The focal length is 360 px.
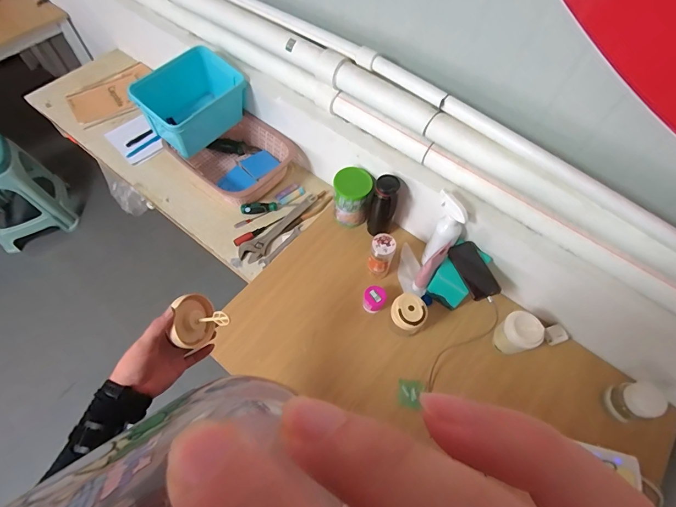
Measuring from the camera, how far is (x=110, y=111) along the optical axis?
1.349 meters

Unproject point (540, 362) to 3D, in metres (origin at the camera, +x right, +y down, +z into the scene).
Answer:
(0.498, 0.267, 0.898)

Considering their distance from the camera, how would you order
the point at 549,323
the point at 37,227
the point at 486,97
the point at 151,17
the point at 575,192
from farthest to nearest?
1. the point at 37,227
2. the point at 151,17
3. the point at 549,323
4. the point at 486,97
5. the point at 575,192

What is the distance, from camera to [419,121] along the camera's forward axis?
81.8cm

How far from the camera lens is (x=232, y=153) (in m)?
1.226

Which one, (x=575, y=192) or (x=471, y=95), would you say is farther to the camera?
(x=471, y=95)

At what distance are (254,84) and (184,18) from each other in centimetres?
33.3

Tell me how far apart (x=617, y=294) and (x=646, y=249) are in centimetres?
14.8

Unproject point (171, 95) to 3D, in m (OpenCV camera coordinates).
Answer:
(-0.496, -0.472, 1.087)

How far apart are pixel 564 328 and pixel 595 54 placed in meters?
0.604

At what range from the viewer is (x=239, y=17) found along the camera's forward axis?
1005 mm

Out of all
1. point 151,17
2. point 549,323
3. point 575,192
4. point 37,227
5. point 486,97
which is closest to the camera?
point 575,192

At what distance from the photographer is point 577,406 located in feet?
2.748

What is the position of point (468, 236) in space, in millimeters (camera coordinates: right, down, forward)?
(321, -41, 894)

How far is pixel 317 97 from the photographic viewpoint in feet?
3.215

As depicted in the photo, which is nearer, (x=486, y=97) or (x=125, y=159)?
(x=486, y=97)

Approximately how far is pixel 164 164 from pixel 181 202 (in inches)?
5.34

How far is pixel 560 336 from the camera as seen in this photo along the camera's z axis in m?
0.897

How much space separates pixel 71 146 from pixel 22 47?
0.736m

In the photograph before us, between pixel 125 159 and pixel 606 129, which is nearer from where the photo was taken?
pixel 606 129

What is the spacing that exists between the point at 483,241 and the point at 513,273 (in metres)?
0.107

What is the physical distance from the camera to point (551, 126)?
776 millimetres

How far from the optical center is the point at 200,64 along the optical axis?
1.070 m
